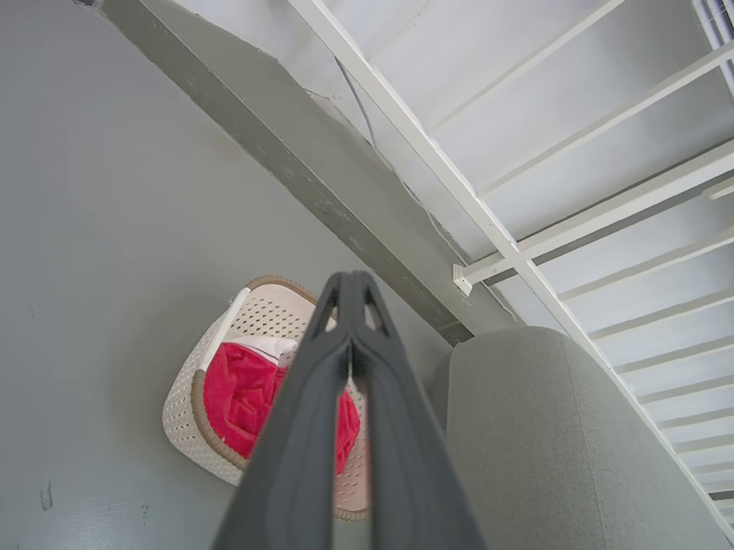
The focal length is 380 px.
Tell me how much more distant the surface at <451, 202> is than the surface at <434, 320>. Round it.
15 centimeters.
Who's closer to the camera, the surface at <53, 25> or the surface at <440, 205>?
That would be the surface at <53, 25>.
ok so the surface at <170, 204> and the surface at <75, 404>, which one is further away from the camera in this shot
It would be the surface at <170, 204>.
How far away does the surface at <394, 118> sit from the point where this was shot? Round it.
Looks like 77 centimeters.
